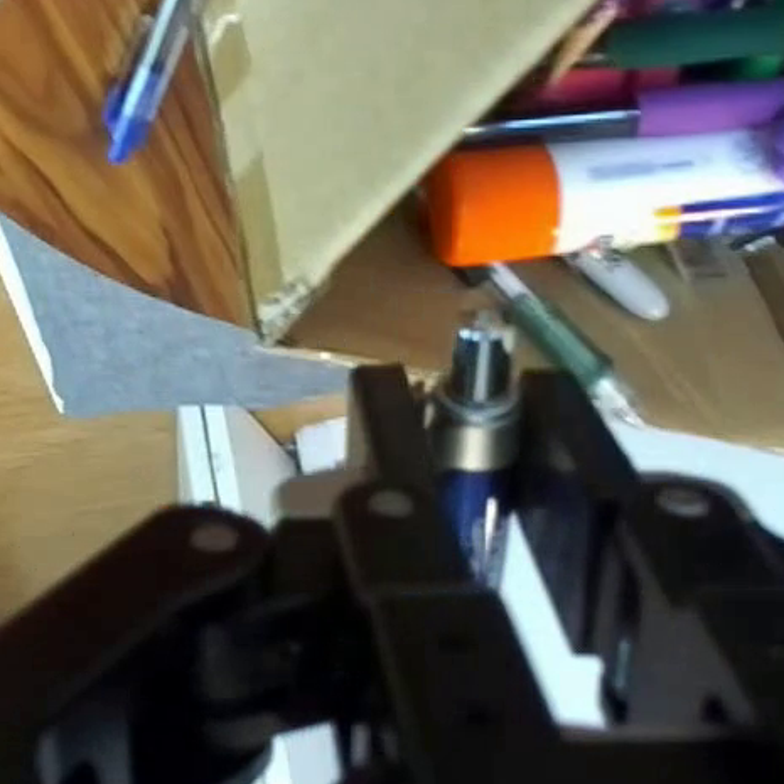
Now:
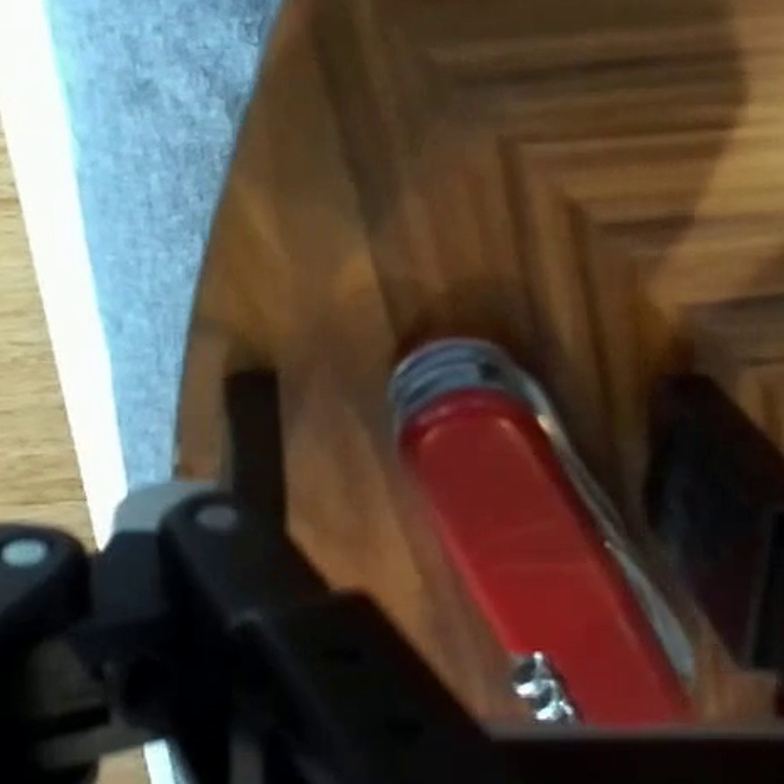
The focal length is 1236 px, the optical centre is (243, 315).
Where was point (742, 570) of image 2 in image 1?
on the gripper
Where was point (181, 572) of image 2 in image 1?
on the gripper
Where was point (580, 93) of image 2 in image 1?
out of view
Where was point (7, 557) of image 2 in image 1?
on the gripper
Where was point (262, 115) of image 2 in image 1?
out of view
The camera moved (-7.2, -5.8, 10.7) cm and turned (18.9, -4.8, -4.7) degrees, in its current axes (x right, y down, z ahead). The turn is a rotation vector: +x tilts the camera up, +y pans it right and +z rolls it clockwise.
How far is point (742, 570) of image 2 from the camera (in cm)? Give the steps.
Match in image 1: it moves with the camera, so can't triangulate
Estimated depth ≈ 13.7 cm
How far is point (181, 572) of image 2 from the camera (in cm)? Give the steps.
Match in image 1: it moves with the camera, so can't triangulate
Estimated depth ≈ 11.8 cm
